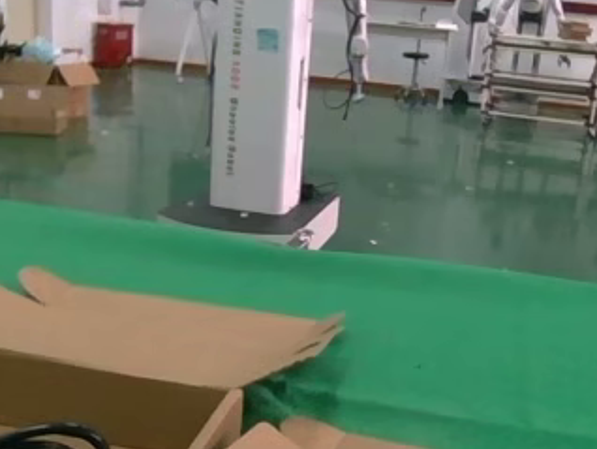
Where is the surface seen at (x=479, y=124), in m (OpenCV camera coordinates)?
(1.465, -0.804, 5.817)

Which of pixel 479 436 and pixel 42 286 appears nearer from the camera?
pixel 479 436

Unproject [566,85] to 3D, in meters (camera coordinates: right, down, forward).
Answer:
(2.209, -1.149, 5.858)

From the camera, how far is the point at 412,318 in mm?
680

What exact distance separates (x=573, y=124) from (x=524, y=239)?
2939 mm

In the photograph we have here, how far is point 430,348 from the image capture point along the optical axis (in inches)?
24.49

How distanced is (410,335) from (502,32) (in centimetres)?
584.5

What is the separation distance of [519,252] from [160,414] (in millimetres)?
2950

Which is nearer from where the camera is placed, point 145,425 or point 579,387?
point 145,425

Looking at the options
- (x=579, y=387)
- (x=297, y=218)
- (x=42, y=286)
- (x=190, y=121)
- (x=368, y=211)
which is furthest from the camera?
(x=190, y=121)

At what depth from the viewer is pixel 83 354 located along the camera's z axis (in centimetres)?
52.0

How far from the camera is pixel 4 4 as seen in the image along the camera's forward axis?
19.159ft

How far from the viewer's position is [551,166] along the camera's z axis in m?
4.717

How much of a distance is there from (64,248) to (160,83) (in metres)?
6.342

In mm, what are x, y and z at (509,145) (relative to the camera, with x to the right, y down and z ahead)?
(1542, -576, 5233)

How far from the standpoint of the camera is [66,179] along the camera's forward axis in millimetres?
4090

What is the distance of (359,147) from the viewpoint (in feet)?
16.259

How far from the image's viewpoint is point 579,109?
592.8 centimetres

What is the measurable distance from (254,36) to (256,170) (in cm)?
46.4

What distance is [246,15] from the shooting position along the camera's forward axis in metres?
2.505

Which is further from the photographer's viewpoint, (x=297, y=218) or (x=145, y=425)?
(x=297, y=218)

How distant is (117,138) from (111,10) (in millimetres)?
2728

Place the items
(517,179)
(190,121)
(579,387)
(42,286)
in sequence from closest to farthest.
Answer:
1. (579,387)
2. (42,286)
3. (517,179)
4. (190,121)
